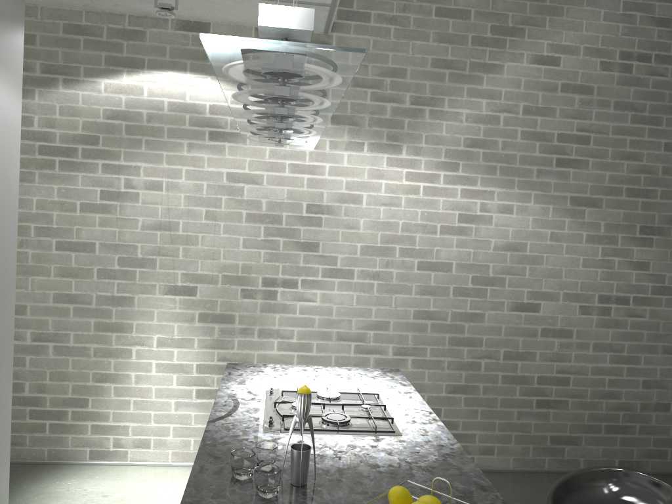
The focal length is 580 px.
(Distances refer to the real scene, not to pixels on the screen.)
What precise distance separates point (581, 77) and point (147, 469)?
13.3ft

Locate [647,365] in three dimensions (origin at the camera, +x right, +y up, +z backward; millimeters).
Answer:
(2305, -838, -4308)

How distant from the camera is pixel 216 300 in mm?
3954

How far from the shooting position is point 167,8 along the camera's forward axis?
3319 millimetres

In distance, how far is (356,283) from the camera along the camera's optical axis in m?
4.05

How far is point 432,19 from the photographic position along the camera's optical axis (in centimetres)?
399

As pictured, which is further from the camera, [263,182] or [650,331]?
[650,331]

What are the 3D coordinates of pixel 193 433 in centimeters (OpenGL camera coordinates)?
(-98, -124, -399)

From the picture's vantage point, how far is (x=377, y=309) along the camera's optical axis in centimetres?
407

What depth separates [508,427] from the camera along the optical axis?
4.22 meters

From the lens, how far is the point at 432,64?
4.01 m

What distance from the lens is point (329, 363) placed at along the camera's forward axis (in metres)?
4.06

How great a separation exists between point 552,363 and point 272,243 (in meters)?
2.20

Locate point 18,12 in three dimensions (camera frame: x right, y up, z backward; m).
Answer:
(-1.43, 1.08, -2.63)

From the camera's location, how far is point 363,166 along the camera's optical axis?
13.1ft

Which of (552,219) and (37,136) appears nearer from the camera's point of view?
(37,136)

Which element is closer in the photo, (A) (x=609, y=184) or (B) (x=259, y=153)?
(B) (x=259, y=153)

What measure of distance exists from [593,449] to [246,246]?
116 inches

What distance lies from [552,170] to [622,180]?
53 cm

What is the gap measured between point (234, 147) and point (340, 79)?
2789mm

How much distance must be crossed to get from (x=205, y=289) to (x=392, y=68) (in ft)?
6.47
